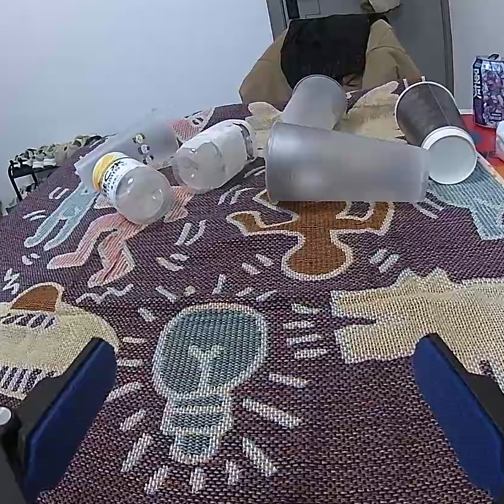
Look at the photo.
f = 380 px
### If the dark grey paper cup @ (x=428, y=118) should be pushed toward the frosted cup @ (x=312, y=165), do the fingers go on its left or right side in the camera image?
Right

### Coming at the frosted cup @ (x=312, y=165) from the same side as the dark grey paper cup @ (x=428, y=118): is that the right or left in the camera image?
Right

